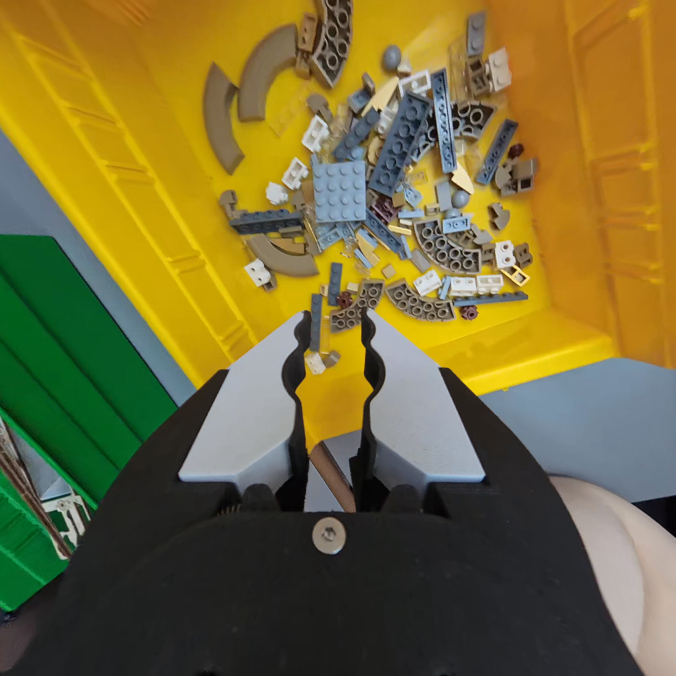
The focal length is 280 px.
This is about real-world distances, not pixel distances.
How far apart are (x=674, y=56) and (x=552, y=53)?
51 millimetres

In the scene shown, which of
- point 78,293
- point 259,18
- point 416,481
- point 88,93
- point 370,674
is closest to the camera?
point 370,674

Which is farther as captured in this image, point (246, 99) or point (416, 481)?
point (246, 99)

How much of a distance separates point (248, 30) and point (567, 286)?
0.238 m

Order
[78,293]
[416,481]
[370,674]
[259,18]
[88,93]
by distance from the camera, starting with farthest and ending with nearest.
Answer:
[78,293] → [259,18] → [88,93] → [416,481] → [370,674]

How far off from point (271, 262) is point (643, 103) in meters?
0.185

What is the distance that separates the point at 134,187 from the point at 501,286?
0.217 m

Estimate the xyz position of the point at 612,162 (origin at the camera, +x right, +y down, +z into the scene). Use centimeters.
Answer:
(11.3, -7.2, 11.7)

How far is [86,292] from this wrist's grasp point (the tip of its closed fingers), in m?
0.214

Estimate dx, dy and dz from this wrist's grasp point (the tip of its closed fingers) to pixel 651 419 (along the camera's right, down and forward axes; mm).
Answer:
(252, 79, 74)

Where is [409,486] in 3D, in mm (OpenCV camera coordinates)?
(15, 32, 61)

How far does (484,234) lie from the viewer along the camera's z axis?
0.179 meters

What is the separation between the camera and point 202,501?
0.193 ft

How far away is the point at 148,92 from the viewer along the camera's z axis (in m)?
0.165

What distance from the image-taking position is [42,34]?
4.71 inches

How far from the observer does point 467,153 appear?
0.168 m

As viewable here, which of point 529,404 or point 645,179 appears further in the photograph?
point 529,404

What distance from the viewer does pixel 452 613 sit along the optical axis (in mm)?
41

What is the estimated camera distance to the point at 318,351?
232mm

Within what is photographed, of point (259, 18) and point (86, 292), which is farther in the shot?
point (86, 292)

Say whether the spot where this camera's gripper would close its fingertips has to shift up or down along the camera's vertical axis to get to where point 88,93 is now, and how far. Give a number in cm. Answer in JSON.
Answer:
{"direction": "up", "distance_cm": 9.9}

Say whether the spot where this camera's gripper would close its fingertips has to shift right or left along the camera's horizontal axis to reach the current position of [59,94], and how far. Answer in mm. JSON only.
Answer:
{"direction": "left", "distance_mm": 116}

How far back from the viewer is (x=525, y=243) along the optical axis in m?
0.177

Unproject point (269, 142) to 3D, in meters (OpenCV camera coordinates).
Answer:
(-0.043, -0.124, 0.179)

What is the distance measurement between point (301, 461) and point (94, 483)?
0.187 m

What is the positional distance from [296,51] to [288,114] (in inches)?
1.10

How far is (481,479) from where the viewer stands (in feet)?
0.206
